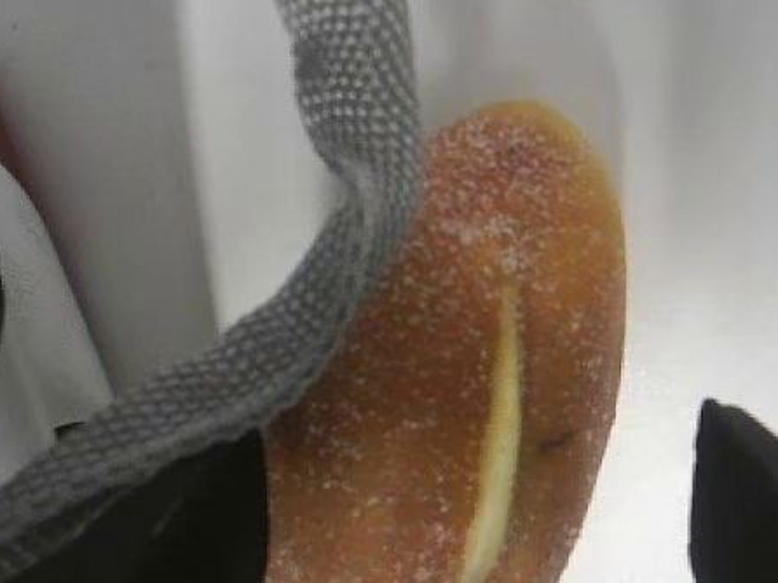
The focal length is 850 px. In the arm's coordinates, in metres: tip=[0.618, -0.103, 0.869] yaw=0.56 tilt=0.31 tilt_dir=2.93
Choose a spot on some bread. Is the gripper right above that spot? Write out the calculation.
Bread: pixel (464, 428)
Where the gripper would land: (487, 445)
Error right in the picture ≈ -0.003 m
Error up in the picture ≈ 0.003 m
Picture right, in the arm's axes = (cos(yaw), sin(yaw)) = (cos(0.56), sin(0.56)) = (0.847, 0.531)
Picture up, in the arm's axes = (-sin(yaw), cos(yaw)) = (-0.531, 0.847)
Move = error right * picture right + error up * picture up = -0.003 * (0.847, 0.531) + 0.003 * (-0.531, 0.847) = (-0.004, 0.001) m
Goal = tip + move = (0.618, -0.103) + (-0.004, 0.001) = (0.614, -0.102) m
Distance to move = sqrt((-0.004)^2 + 0.001^2) = 0.004 m
Lined up (within 0.02 m)? 0.004 < 0.02, so yes
